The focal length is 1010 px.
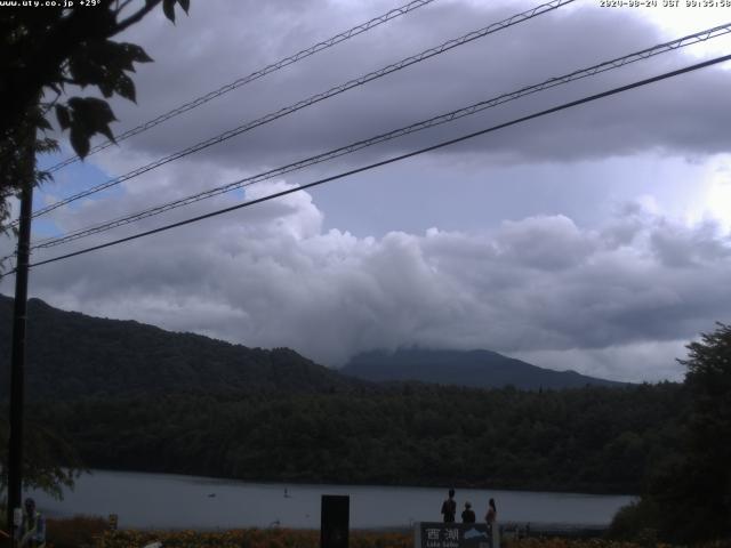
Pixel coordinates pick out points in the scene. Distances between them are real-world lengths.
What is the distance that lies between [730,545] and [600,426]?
5886 centimetres

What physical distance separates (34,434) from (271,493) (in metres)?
49.5

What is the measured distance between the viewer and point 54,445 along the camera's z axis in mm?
24578

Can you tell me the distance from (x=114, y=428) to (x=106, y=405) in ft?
7.09

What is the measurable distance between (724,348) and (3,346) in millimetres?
54234

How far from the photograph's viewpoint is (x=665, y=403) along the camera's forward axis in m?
75.4

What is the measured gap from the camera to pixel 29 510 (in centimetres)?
2256

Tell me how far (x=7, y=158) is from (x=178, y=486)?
70839 millimetres

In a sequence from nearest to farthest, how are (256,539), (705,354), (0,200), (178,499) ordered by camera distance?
(0,200) → (256,539) → (705,354) → (178,499)

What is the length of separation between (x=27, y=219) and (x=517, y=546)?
11.7 metres

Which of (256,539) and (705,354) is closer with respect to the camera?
(256,539)

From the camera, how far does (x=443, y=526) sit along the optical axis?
594 inches

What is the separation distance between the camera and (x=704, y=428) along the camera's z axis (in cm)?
3341

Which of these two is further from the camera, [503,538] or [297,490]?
[297,490]

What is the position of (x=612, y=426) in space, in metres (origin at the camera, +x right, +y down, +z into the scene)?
(18.87, 11.64, 77.25)

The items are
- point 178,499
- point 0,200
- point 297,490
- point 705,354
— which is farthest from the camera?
point 297,490

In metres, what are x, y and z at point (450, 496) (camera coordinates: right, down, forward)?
(1.89, 4.94, 22.50)

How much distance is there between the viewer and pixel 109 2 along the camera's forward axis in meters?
3.93

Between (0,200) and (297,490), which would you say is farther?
(297,490)

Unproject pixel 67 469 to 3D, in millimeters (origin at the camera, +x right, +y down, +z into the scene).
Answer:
(-7279, 4792, 24766)

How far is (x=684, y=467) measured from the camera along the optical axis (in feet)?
110

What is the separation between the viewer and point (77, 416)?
72.3 m

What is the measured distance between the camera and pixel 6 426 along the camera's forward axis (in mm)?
23375
